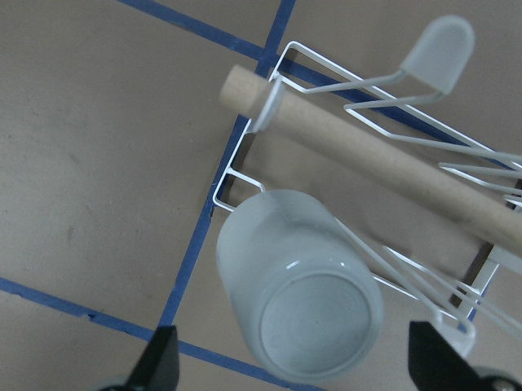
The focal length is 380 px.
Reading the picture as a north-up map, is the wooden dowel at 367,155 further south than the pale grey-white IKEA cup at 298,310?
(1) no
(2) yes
(1)
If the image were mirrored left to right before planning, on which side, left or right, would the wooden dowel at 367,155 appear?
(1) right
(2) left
(2)
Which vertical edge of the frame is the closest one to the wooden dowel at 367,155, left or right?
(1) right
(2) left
(1)
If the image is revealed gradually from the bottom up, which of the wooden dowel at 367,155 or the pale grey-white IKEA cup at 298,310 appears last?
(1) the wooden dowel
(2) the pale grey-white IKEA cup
(1)
